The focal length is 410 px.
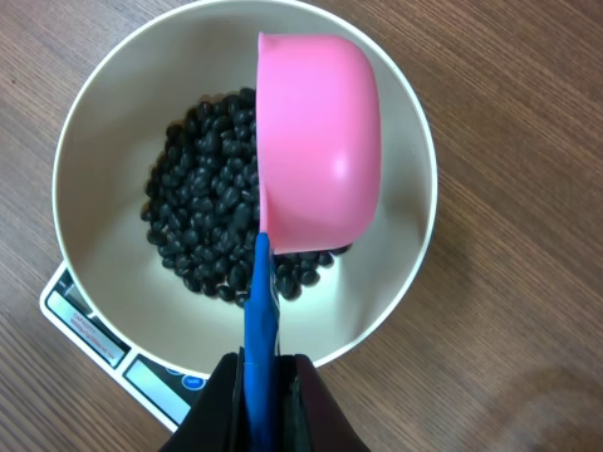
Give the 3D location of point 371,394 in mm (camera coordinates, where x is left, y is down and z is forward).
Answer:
(-45, 110, 269)

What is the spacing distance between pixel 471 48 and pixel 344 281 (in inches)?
7.11

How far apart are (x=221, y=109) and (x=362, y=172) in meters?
0.129

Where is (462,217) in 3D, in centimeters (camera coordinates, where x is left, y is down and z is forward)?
(-10.4, -0.5, 27.2)

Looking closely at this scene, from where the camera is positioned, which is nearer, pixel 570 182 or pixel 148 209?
pixel 148 209

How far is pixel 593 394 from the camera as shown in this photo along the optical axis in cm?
26.5

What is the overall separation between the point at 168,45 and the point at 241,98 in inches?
1.97

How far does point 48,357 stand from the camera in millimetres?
276

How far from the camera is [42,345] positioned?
276mm

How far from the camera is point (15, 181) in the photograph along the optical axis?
0.922ft

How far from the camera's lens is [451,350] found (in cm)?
26.9

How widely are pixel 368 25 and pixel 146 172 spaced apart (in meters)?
0.178

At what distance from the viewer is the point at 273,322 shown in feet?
0.261

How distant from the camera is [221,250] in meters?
0.223

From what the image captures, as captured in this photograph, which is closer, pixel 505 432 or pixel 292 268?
pixel 292 268

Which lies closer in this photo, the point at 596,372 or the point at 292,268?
the point at 292,268

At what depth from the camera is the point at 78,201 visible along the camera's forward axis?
0.187m

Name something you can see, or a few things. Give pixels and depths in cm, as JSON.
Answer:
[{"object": "pink plastic scoop", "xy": [318, 138], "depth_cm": 12.0}]
